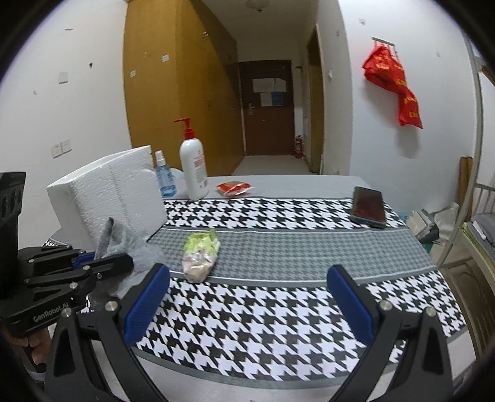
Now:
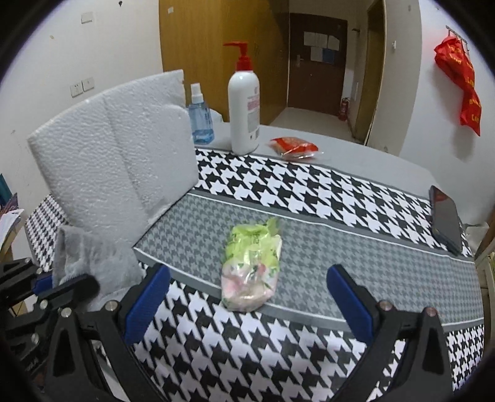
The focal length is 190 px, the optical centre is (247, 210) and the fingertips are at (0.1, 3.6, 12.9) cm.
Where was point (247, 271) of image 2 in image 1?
[195, 254]
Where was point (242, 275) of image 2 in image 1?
[193, 256]
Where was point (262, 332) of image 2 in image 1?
[210, 292]
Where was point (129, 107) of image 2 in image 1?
[123, 171]
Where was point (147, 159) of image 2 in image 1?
[133, 203]
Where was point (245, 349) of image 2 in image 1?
[200, 303]
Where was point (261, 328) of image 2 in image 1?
[210, 290]
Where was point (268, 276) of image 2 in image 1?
[207, 255]
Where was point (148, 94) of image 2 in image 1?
[131, 163]
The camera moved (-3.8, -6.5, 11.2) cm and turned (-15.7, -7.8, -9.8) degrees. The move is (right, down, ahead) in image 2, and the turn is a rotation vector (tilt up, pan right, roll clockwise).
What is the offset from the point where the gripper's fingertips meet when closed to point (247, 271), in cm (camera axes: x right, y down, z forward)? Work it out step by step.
Same point in image 1: (195, 254)
Lens distortion: small
Corrected for the turn = (195, 254) rotated by (15.7, 7.8, 9.8) degrees = (221, 194)
Parallax in y = 194 - 271 = -77 px
Pixels from centre = 194 - 210 = -16 px
Depth = (focal length · move down - pixels from centre · move ahead) / parallax = (190 · (-6.5) - (-16) · 11.2) / (-77) = (-1235 - (-179.2)) / (-77) = -1055.8 / (-77) = 13.7 cm
Right of the camera ≈ 0.0 cm
Down from the camera ≈ 4.6 cm
Offset = (right, down, depth) - fingertips = (0.0, 4.6, 13.7) - (0.1, 3.6, 12.9) = (-0.1, 1.0, 0.8) cm
Is that point where the fingertips would close? maybe
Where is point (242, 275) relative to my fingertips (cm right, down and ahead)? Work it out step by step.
Same point in image 1: (193, 256)
Lens distortion: small
Corrected for the turn = (193, 256) rotated by (15.7, 7.8, 9.8) degrees = (219, 196)
Parallax in y = 196 - 275 = -79 px
Pixels from centre = 196 - 210 = -14 px
Depth = (focal length · move down - pixels from centre · move ahead) / parallax = (190 · (-6.5) - (-14) · 11.2) / (-79) = (-1235 - (-156.8)) / (-79) = -1078.2 / (-79) = 13.6 cm
Right of the camera ≈ -0.4 cm
Down from the camera ≈ 4.9 cm
Offset = (right, down, depth) - fingertips = (-0.4, 4.9, 13.6) - (0.1, 3.6, 12.9) = (-0.5, 1.3, 0.7) cm
Is that point where the fingertips would close? maybe
